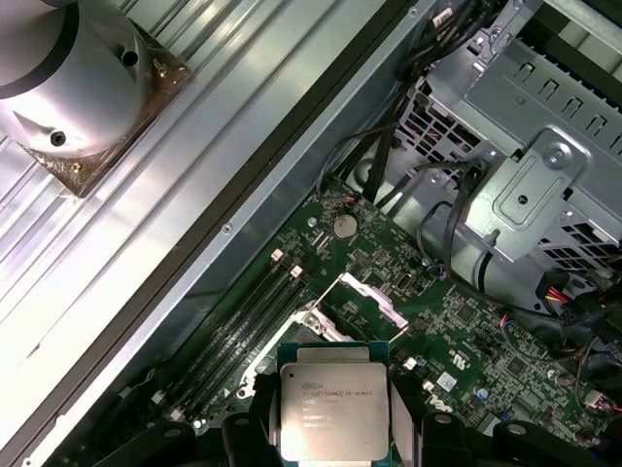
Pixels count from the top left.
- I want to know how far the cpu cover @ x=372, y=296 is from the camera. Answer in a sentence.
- The camera is 317 mm from the cpu cover @ x=372, y=296.
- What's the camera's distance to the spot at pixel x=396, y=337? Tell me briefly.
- Roughly 314 mm from the viewpoint.
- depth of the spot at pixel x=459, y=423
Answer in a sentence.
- I'd estimate 105 mm.
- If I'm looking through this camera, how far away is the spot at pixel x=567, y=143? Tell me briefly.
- About 244 mm from the camera.
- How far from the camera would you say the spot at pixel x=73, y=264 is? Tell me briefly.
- Close to 354 mm.
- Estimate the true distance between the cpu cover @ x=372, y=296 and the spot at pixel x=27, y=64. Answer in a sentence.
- That's roughly 296 mm.
